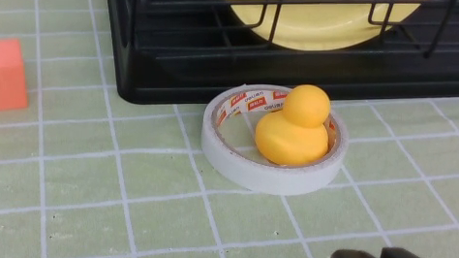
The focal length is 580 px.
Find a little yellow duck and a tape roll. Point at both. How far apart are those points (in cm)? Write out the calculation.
Little yellow duck: pixel (290, 134), depth ≈ 38.1 cm
Tape roll: pixel (272, 179), depth ≈ 36.6 cm
Offset across the image ≈ 3.2 cm
Depth offset = 38.1 - 36.6 = 1.5 cm
Straight-line distance = sqrt(offset across the image^2 + depth offset^2) = sqrt(3.2^2 + 1.5^2) = 3.5 cm
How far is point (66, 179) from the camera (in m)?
0.38
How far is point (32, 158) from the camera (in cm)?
39.0
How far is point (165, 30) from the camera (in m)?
0.48
